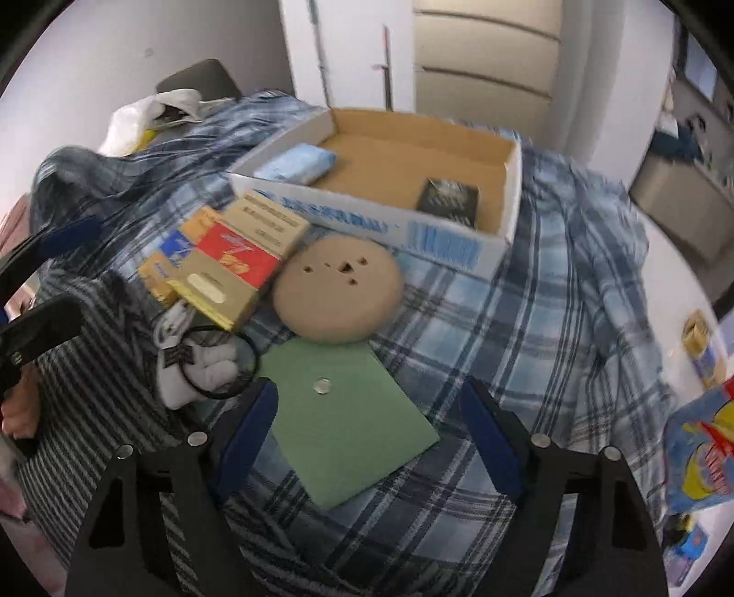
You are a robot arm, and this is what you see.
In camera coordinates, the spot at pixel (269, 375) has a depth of 6.1 inches.
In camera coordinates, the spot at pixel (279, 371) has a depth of 6.1 inches.
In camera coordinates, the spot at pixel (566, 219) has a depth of 8.0 inches.
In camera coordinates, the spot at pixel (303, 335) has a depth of 6.2 inches.
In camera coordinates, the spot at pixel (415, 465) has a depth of 4.9 inches.
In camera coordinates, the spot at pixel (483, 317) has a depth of 6.7 inches.
